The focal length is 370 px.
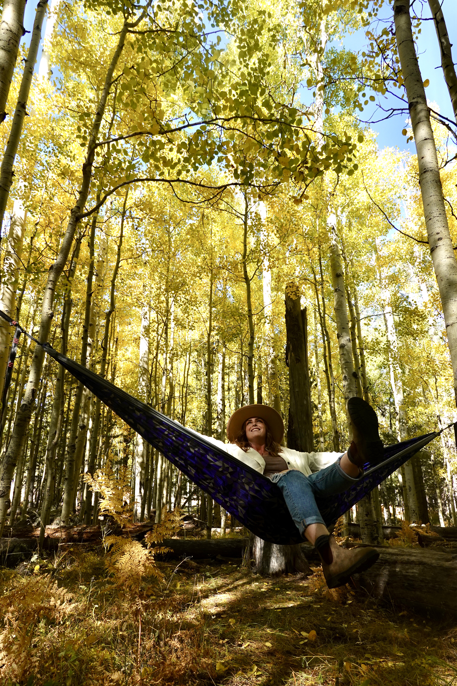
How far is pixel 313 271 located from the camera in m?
5.32

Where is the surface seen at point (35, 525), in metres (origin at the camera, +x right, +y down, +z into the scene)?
(-2.29, 2.17, 4.38)

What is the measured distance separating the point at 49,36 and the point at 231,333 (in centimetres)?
479

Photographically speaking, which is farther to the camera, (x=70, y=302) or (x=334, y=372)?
(x=334, y=372)

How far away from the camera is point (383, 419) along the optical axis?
52.5ft

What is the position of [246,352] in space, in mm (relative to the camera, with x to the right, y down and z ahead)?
(412, 225, 8461)

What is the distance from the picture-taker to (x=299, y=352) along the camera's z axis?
3695 mm

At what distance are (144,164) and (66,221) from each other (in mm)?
1514

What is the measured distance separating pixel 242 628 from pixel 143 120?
333cm

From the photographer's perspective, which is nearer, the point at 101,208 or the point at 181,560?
the point at 181,560

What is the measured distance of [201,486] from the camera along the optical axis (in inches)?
77.8

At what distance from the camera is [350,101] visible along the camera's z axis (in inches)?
229

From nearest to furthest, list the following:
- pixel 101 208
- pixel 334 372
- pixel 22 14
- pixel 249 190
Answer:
pixel 22 14 → pixel 249 190 → pixel 101 208 → pixel 334 372

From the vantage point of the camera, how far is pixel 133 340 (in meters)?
8.91

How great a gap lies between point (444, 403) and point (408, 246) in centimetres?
446

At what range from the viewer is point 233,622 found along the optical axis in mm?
2068

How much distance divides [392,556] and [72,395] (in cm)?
873

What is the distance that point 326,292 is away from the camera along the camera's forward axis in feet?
24.1

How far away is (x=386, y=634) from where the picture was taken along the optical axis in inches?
72.5

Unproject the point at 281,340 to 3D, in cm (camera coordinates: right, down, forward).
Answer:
(115, -6, 799)

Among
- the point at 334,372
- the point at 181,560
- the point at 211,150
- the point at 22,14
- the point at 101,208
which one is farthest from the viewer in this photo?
the point at 334,372

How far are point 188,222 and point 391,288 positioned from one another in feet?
14.9

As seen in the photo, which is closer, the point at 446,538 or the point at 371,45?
the point at 371,45
